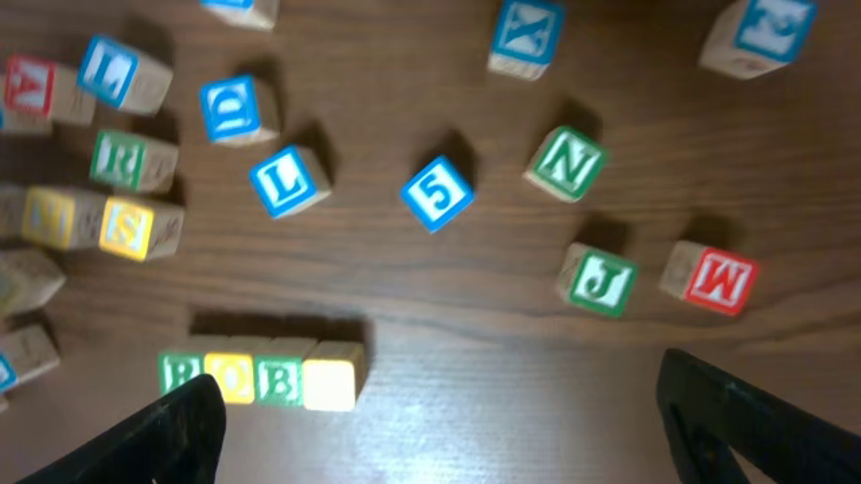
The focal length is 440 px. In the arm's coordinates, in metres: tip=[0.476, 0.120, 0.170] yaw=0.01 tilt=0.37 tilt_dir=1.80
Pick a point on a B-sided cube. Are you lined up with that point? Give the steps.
B-sided cube: pixel (760, 28)
Spot straight below the gripper: (451, 276)
Offset right in the picture ~ 0.150 m
Offset up in the picture ~ 0.131 m
Picture right, in the arm's axes = (cos(yaw), sin(yaw)) = (cos(0.01), sin(0.01)) = (1.000, 0.010)
Picture up, in the arm's axes = (-sin(yaw), cos(yaw)) = (-0.010, 1.000)
Move = offset right * picture right + offset up * picture up = 0.150 * (1.000, 0.010) + 0.131 * (-0.010, 1.000) = (0.149, 0.133) m
Goal = tip + move = (0.476, 0.120) + (0.149, 0.133) = (0.625, 0.253) m
Distance to move = sqrt(0.149**2 + 0.133**2) = 0.200 m
Lined up (within 0.02 m)? 0.200 >= 0.02, so no
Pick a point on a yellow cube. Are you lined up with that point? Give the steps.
Yellow cube: pixel (229, 367)
Spot straight below the gripper: (451, 276)
Offset right in the picture ~ -0.131 m
Offset up in the picture ~ -0.054 m
Picture right, in the arm's axes = (cos(yaw), sin(yaw)) = (cos(0.01), sin(0.01)) = (1.000, 0.010)
Picture up, in the arm's axes = (-sin(yaw), cos(yaw)) = (-0.010, 1.000)
Move = offset right * picture right + offset up * picture up = -0.131 * (1.000, 0.010) + (-0.054) * (-0.010, 1.000) = (-0.130, -0.055) m
Goal = tip + move = (0.476, 0.120) + (-0.130, -0.055) = (0.346, 0.065) m
Distance to move = sqrt((-0.130)**2 + (-0.055)**2) = 0.141 m
Lined up (within 0.02 m)? 0.141 >= 0.02, so no
